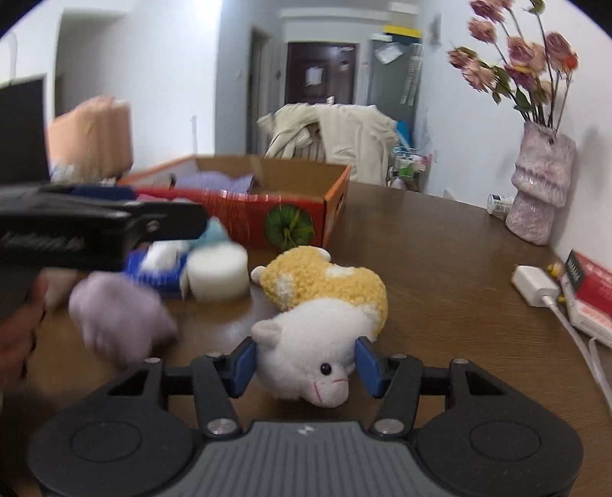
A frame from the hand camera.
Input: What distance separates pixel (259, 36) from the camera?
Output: approximately 2.82 m
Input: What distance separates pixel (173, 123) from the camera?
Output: approximately 2.51 m
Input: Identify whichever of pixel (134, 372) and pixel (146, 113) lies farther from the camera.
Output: pixel (146, 113)
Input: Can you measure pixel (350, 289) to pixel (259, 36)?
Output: approximately 4.29 m
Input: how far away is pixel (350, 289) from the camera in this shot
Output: approximately 0.15 m
